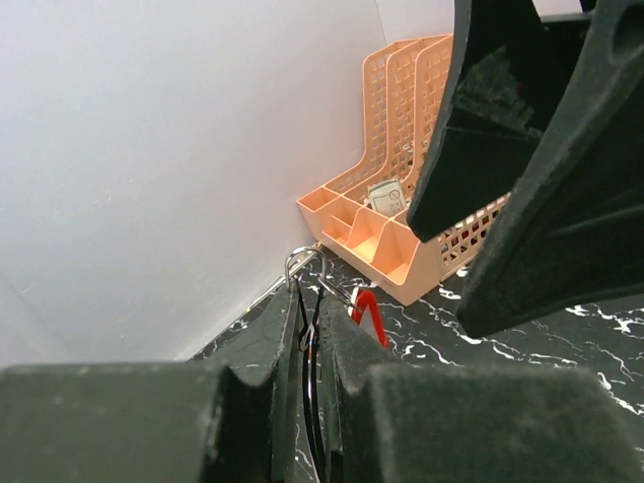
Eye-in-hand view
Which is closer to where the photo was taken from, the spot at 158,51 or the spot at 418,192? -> The spot at 418,192 is closest.
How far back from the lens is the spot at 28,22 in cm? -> About 49.5 centimeters from the camera.
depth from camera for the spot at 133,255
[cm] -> Roughly 61.5 centimeters.
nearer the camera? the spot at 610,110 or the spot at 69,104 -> It's the spot at 610,110.
